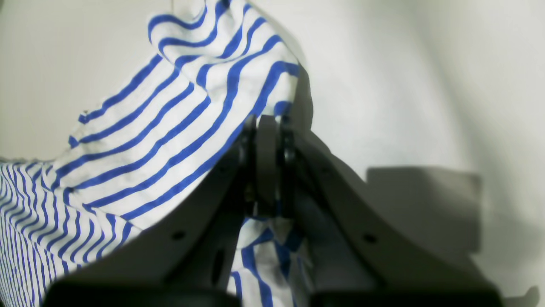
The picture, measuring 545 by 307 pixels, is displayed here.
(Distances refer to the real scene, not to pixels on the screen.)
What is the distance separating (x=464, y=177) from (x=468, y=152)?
0.47 inches

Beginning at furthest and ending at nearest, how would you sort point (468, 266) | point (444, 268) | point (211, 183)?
1. point (468, 266)
2. point (211, 183)
3. point (444, 268)

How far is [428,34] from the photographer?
11.3 cm

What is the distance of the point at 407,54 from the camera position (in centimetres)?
11.8

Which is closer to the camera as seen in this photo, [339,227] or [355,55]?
[339,227]

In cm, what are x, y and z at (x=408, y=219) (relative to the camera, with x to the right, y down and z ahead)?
(7.0, 3.4, 11.9)

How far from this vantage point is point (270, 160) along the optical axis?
0.091 meters

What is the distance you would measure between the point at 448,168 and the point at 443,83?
4.2 cm

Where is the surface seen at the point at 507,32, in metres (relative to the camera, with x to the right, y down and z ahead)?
(0.103, -0.053, 0.100)

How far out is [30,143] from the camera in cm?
24.3

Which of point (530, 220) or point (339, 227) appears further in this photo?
point (530, 220)

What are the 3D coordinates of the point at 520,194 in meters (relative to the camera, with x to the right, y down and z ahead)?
(0.110, 0.018, 0.102)

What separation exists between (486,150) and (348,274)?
0.100 metres

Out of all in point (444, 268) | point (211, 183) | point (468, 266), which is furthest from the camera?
point (468, 266)

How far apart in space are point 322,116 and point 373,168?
0.041 meters

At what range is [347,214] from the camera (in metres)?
0.065

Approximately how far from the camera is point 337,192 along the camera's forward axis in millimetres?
73

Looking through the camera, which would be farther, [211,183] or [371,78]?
[371,78]

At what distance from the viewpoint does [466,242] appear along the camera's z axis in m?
0.110

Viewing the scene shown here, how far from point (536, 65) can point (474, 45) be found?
0.025 metres

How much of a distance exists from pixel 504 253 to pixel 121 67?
273 mm

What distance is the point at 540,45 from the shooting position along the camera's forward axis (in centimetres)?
9.6

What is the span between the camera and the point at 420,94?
0.118m
